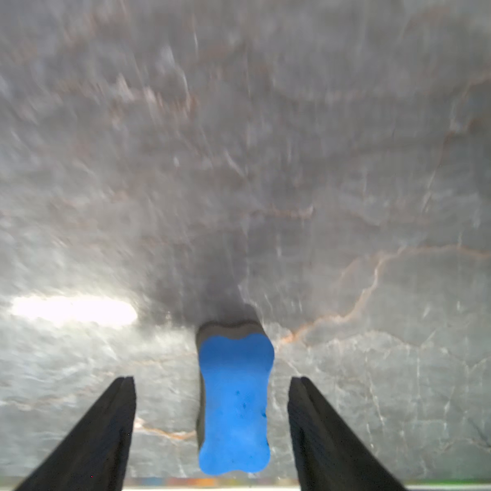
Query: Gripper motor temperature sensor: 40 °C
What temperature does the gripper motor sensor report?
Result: The gripper motor sensor reports a temperature of 40 °C.
Query: How far do I need to slide sideways to line up with the loose blue eraser at x=233, y=404 (mm)? Just the number. Positive means left.
Result: -11
Query: how much further does the gripper need to advance to be level with the loose blue eraser at x=233, y=404
Answer in mm. Just the number.
Result: 26
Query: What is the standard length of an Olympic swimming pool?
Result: An Olympic swimming pool is 50 metres long.
Query: My camera shows the loose blue eraser at x=233, y=404; should I move up or down in this frame to point straight at it?
Result: down
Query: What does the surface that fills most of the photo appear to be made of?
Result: Polished stone, possibly marble
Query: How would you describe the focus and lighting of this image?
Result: The image is somewhat soft and hazy, with a bright reflection glaring off the surface on the left.
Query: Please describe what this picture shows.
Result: A blue object with a dark grey base lies on a grey, veined surface between the two black fingers of a gripper.
